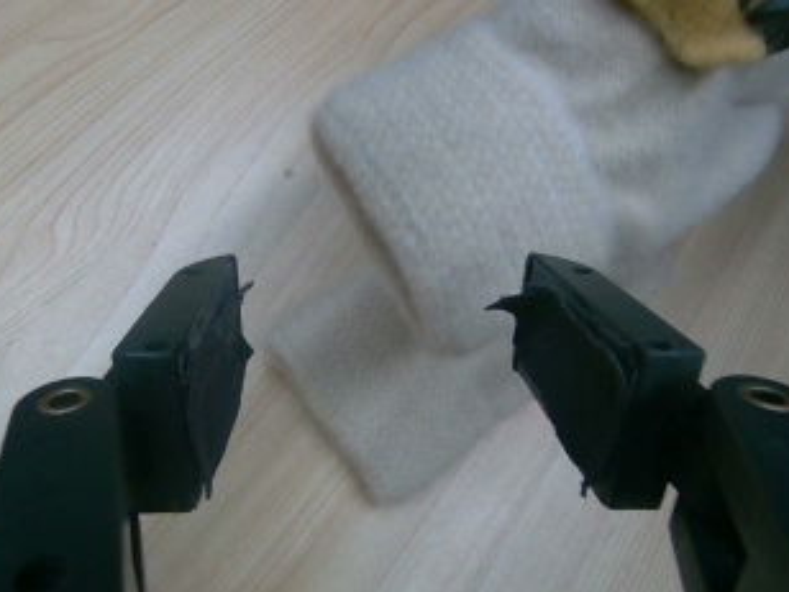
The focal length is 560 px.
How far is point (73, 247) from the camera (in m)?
0.21
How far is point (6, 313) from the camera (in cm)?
19.5
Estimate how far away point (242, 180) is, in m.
0.23
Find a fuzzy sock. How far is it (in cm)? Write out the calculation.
Location: (534, 139)
Edges: (396, 61), (598, 268)
Size in pixels = √((598 - 396)² + (268 - 61)²) = 289 px
True size ≈ 6.9 cm
Depth = focal length × true size / size in pixels = 560 × 6.9 / 289 = 13.4 cm
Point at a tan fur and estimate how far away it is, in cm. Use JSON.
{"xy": [710, 39], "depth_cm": 11.9}
